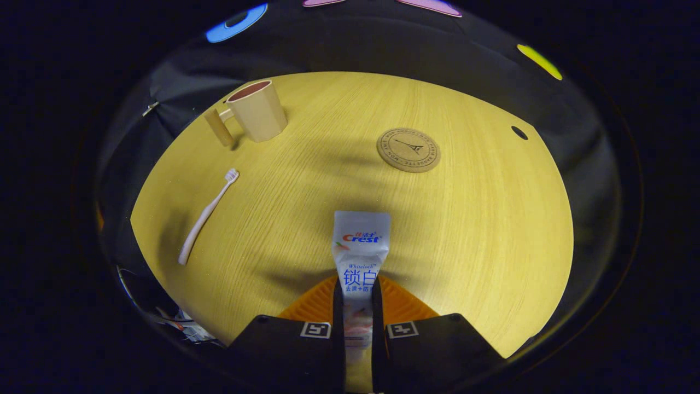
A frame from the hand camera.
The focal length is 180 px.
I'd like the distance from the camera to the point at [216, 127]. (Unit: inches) 7.6 inches
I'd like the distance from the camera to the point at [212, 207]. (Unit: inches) 8.1 inches
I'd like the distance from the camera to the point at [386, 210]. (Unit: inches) 7.8 inches
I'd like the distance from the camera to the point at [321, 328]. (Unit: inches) 2.5 inches
